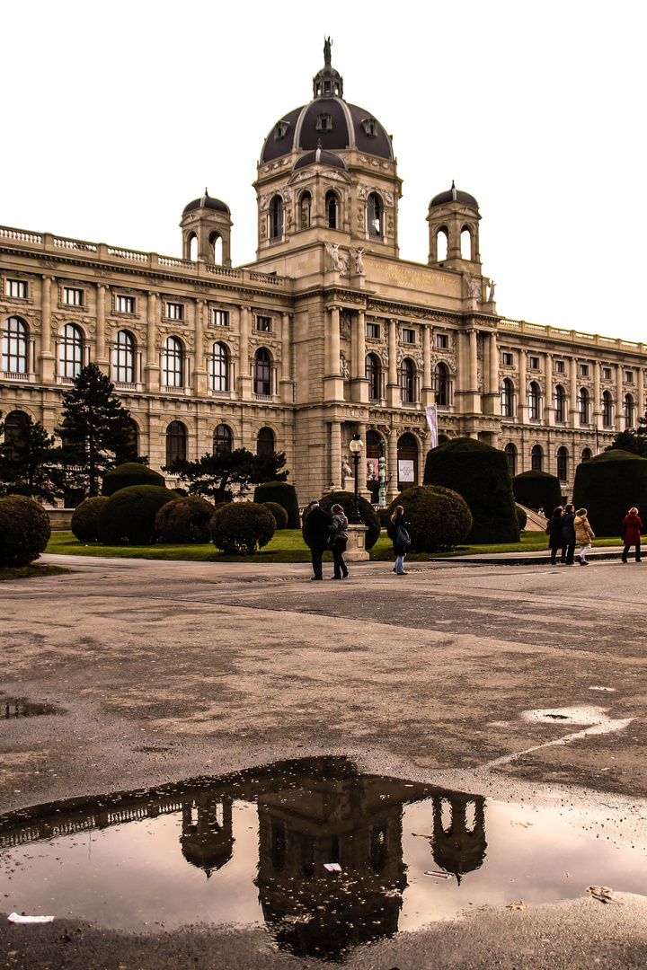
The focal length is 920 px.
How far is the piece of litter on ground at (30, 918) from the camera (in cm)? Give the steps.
Opposite edges: (7, 917), (52, 921)
Actual span: about 16.5 cm
Span in pixels = sqrt((52 - 7)^2 + (921 - 917)^2) = 45 px
Depth = focal length * actual span / span in pixels = 920 * 16.5 / 45 = 337.3 cm
